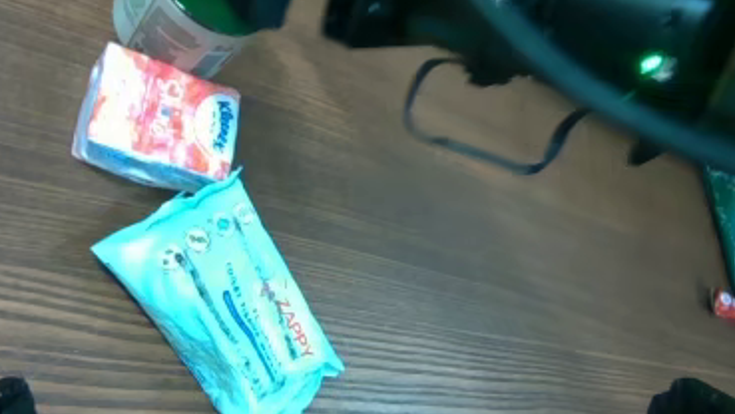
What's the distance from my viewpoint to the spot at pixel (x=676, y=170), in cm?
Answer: ~73.6cm
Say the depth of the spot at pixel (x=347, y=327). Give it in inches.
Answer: ~14.7in
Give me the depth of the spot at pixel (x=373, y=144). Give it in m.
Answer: ~0.432m
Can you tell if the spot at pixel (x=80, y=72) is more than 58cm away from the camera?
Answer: no
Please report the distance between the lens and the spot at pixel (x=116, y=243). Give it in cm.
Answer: ~28.2cm
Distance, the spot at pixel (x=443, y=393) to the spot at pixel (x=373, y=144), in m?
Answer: ~0.165m
